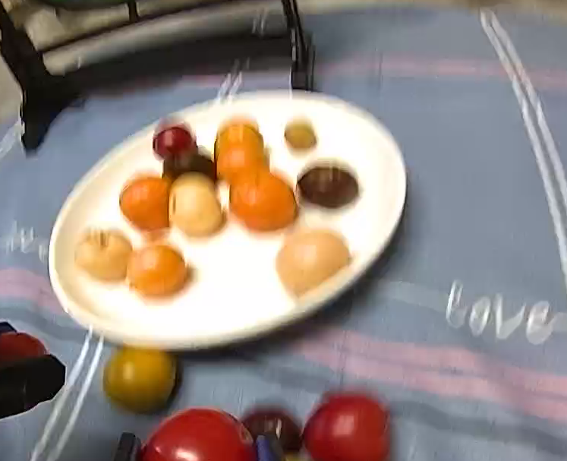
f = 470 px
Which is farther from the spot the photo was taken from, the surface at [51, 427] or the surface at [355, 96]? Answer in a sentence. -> My answer is the surface at [355, 96].
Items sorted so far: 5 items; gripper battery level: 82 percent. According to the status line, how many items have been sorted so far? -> 5 items
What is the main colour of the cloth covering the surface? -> Blue
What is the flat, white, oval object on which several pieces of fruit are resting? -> A plate
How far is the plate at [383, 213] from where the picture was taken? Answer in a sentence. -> The depth is 11.1 inches.
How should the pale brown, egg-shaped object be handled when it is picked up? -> It should be gripped gently and lifted slowly, as it may be fragile.
